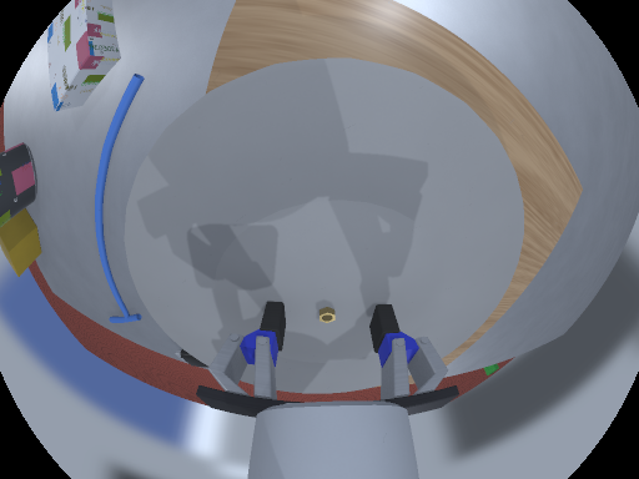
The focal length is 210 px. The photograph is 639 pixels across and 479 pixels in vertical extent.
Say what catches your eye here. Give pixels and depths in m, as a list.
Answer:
- plug [190,359]: 0.167 m
- nut [327,318]: 0.131 m
- plate [325,217]: 0.096 m

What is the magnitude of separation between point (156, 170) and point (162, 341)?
0.208 metres

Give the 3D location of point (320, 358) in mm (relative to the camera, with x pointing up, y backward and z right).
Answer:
(-104, -168, 1)

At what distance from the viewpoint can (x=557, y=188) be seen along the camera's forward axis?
0.089 m

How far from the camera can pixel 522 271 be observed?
132mm

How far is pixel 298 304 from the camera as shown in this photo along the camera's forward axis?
12.7cm

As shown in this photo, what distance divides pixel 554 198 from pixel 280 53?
0.208 meters

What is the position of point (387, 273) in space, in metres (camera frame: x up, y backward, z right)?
(-0.019, -0.116, 0.038)

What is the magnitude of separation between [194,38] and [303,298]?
15.0 cm

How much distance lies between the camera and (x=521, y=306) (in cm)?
16.9

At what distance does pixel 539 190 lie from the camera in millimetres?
91

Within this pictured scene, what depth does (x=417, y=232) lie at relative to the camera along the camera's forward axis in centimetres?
10.2

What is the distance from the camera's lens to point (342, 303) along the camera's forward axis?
0.420 ft

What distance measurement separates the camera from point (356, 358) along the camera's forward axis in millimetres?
171
